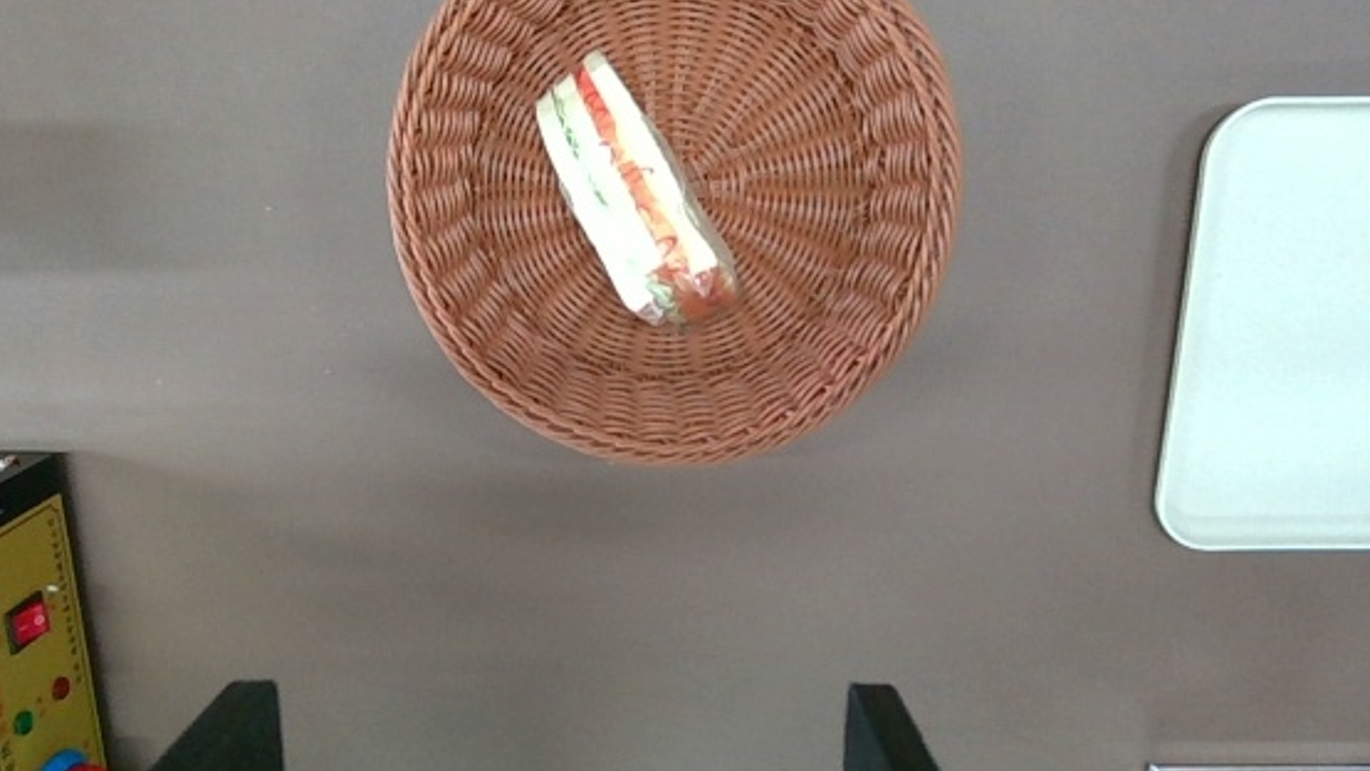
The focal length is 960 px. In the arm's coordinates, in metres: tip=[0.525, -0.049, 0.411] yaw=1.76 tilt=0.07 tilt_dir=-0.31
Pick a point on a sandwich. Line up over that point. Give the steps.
Sandwich: pixel (631, 193)
Going straight down, the gripper lands at: (640, 325)
Error right in the picture ≈ 0.000 m
Error up in the picture ≈ 0.075 m
Picture right, in the arm's axes = (cos(yaw), sin(yaw)) = (cos(1.76), sin(1.76)) = (-0.188, 0.982)
Picture up, in the arm's axes = (-sin(yaw), cos(yaw)) = (-0.982, -0.188)
Move = error right · picture right + error up · picture up = 0.000 · (-0.188, 0.982) + 0.075 · (-0.982, -0.188) = (-0.074, -0.014) m
Goal = tip + move = (0.525, -0.049) + (-0.074, -0.014) = (0.451, -0.063) m
Length of the move = √((-0.074)² + (-0.014)²) = 0.075 m
Lined up already (within 0.02 m)? 0.075 ≥ 0.02, so no
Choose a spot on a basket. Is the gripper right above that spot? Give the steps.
Basket: pixel (466, 305)
Going straight down, the gripper lands at: (640, 325)
Error right in the picture ≈ -0.094 m
Error up in the picture ≈ 0.015 m
Picture right, in the arm's axes = (cos(yaw), sin(yaw)) = (cos(1.76), sin(1.76)) = (-0.188, 0.982)
Picture up, in the arm's axes = (-sin(yaw), cos(yaw)) = (-0.982, -0.188)
Move = error right · picture right + error up · picture up = -0.094 · (-0.188, 0.982) + 0.015 · (-0.982, -0.188) = (0.003, -0.095) m
Goal = tip + move = (0.525, -0.049) + (0.003, -0.095) = (0.528, -0.144) m
Length of the move = √(0.003² + (-0.095)²) = 0.095 m
Lined up (within 0.02 m)? 0.095 ≥ 0.02, so no
